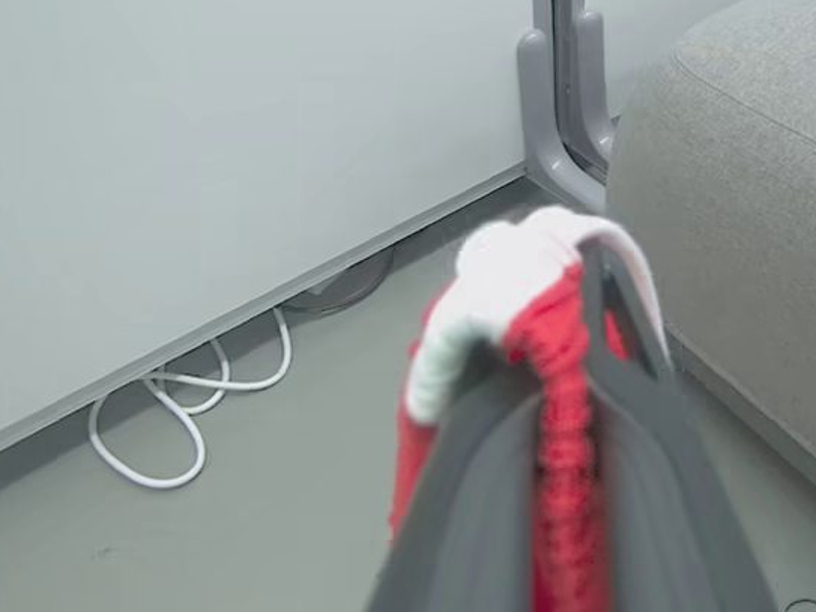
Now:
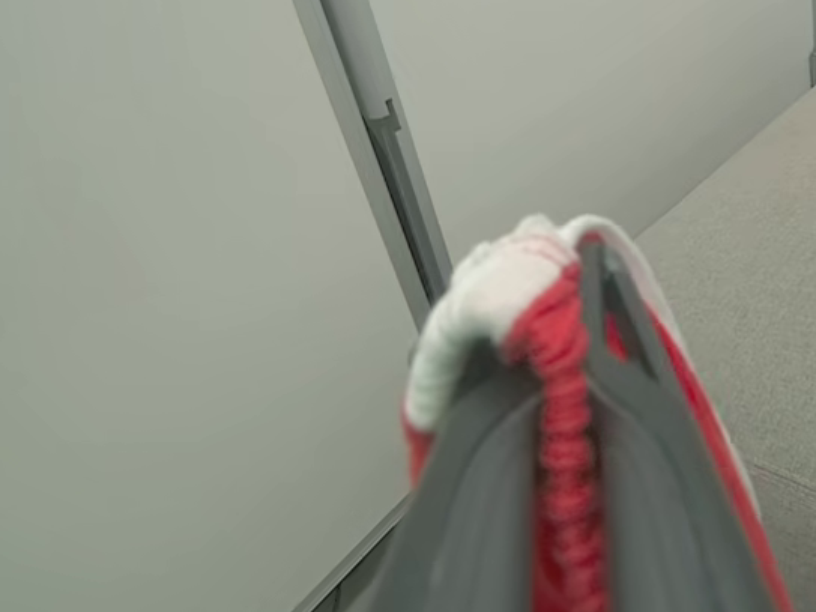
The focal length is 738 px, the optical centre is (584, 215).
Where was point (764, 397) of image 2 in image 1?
out of view
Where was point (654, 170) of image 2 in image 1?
out of view
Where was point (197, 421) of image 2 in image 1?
[311, 28]
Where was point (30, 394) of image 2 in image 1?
out of view
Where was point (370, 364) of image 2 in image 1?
[483, 39]
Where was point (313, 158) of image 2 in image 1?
out of view
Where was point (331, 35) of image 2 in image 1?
out of view
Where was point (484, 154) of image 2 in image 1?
out of view
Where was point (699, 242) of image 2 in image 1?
out of view
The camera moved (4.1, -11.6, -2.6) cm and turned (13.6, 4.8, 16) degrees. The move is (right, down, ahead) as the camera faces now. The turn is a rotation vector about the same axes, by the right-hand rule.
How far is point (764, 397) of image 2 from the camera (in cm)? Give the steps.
In image 1: out of view, so can't triangulate
Estimated depth ≈ 48.0 cm
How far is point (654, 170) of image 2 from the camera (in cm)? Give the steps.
In image 1: out of view, so can't triangulate
Estimated depth ≈ 115.2 cm
